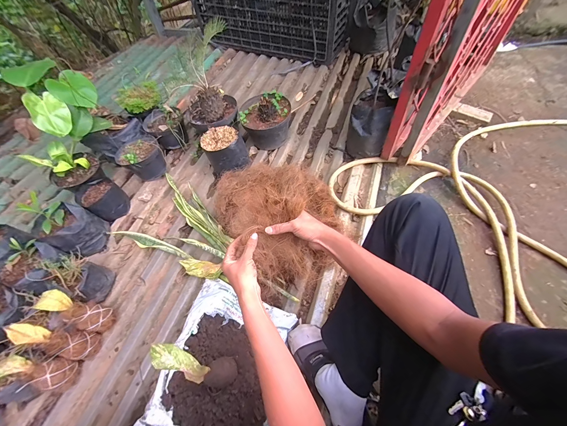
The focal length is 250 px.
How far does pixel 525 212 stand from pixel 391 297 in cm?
77.6

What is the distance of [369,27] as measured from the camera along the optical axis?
133.7 centimetres

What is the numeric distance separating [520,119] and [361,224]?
3.038ft

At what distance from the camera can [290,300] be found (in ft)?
2.394

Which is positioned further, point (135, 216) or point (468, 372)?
point (135, 216)

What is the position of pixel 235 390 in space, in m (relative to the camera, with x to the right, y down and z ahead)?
(-0.114, 0.418, 0.583)

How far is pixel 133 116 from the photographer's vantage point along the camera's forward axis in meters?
1.072

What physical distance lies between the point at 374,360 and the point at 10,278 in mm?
1006

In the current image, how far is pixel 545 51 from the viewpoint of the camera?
1.440 m

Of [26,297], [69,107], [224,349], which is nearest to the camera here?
[224,349]

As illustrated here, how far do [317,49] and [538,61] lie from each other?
124.3 cm

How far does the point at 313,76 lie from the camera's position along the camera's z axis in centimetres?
137.4

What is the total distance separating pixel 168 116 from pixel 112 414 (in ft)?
3.432

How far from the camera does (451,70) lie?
0.900 meters

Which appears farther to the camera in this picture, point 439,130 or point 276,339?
point 439,130

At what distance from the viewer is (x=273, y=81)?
1.360m

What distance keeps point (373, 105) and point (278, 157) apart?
41.0cm

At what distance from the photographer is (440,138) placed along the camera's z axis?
3.429ft

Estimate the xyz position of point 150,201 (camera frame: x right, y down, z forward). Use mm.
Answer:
(-532, -46, 990)

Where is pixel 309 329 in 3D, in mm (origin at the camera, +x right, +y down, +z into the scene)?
(69, 313, 662)

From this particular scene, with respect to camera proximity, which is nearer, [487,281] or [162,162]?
[487,281]

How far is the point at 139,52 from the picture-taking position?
1653 mm

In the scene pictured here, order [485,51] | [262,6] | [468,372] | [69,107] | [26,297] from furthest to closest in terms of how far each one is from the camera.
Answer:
[262,6]
[485,51]
[69,107]
[26,297]
[468,372]
